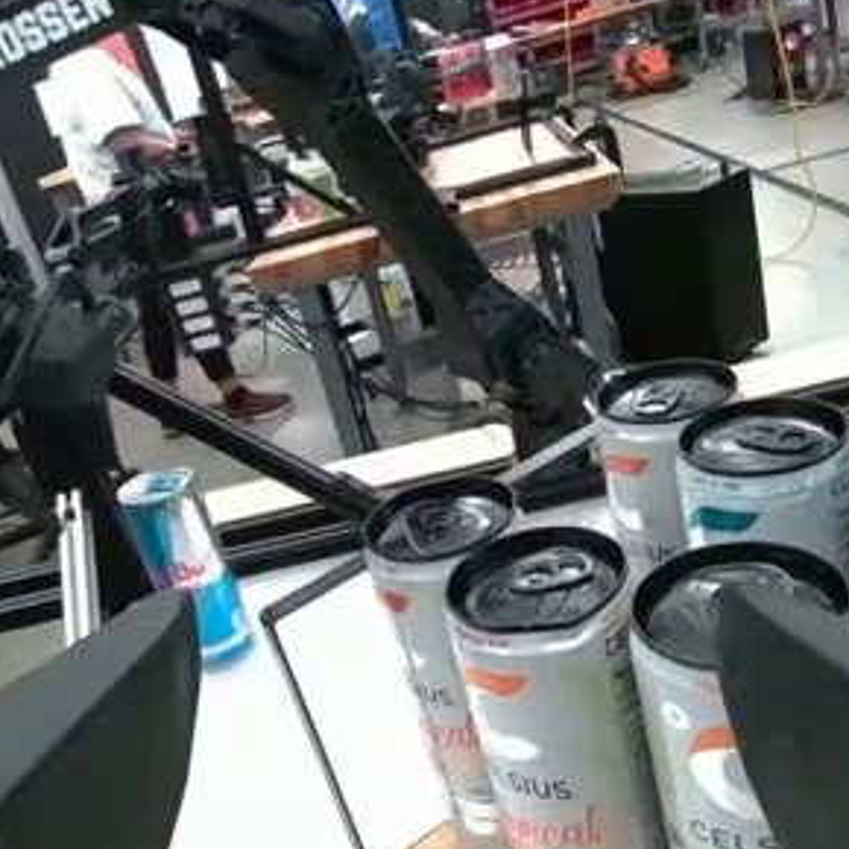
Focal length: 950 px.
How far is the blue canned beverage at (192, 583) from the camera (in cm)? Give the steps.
True size: about 13.8 cm
Opposite edges: (150, 472), (223, 664)
Size in pixels = sqrt((223 - 150)^2 + (664 - 472)^2) = 205 px
Distance from the camera = focal length * true size / size in pixels = 950 * 13.8 / 205 = 64.0 cm
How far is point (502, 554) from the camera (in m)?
0.29
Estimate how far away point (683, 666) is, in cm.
22.7
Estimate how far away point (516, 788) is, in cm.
27.9
